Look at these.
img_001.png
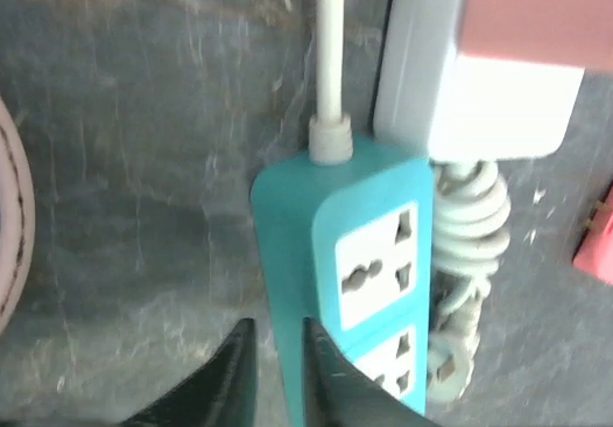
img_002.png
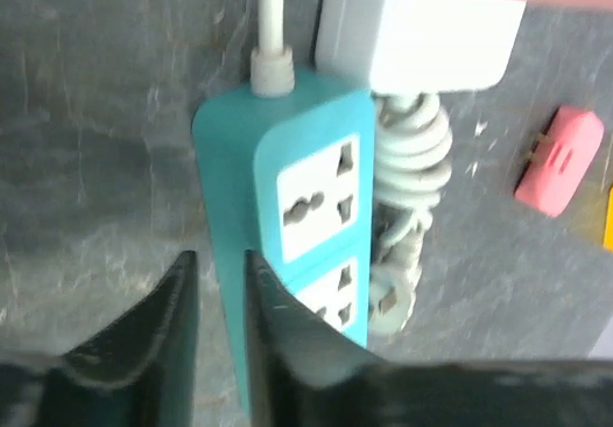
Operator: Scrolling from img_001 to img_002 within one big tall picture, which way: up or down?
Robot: down
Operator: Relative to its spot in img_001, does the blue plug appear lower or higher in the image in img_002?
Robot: higher
